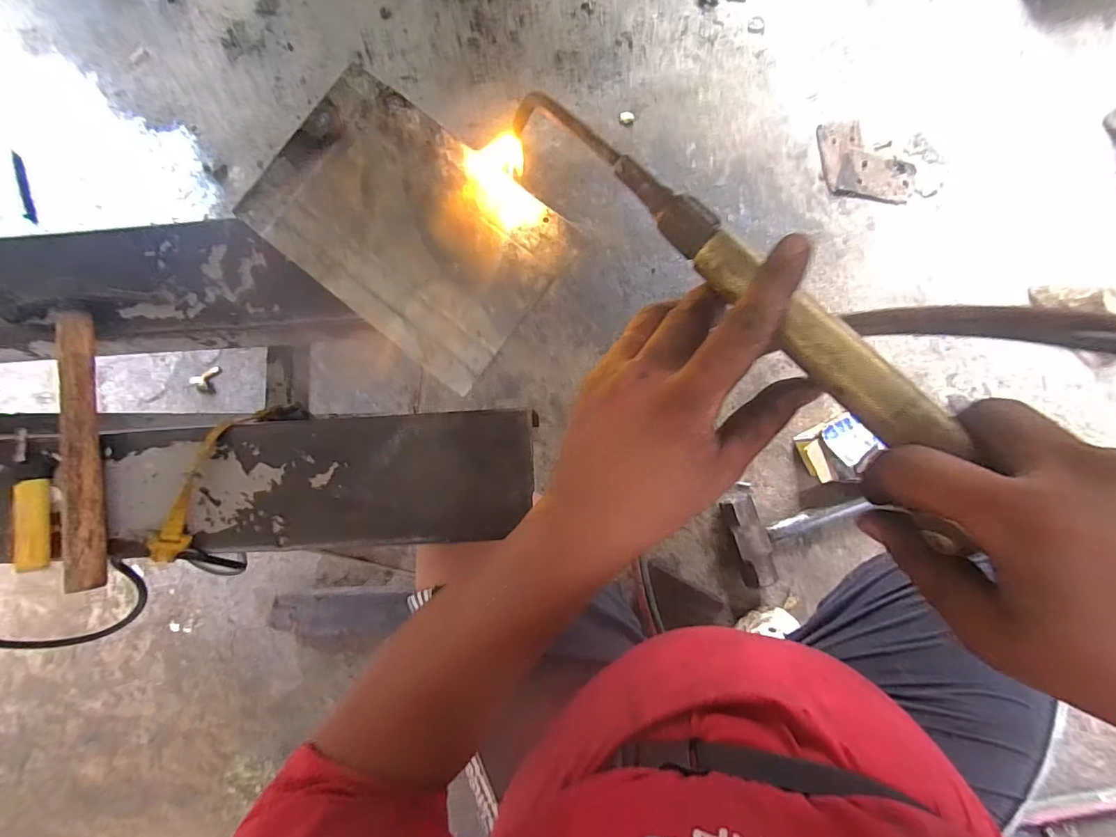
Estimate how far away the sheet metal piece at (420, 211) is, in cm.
39.2
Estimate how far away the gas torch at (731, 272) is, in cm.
25.5
